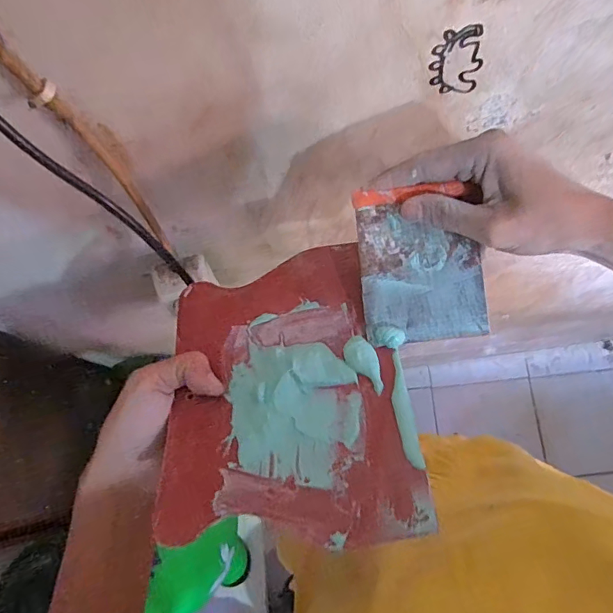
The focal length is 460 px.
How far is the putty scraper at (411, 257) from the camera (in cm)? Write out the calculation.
Opposite edges: (410, 185), (427, 342)
True size ≈ 10.3 cm
Size in the image = √((427 - 410)² + (342 - 185)²) = 158 px
Depth = focal length × true size / size in the image = 460 × 10.3 / 158 = 30.0 cm
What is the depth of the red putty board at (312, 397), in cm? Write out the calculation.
Opposite edges: (333, 245), (333, 550)
True size ≈ 18.9 cm
Size in the image = 550 - 245 = 305 px
Depth = focal length × true size / size in the image = 460 × 18.9 / 305 = 28.5 cm
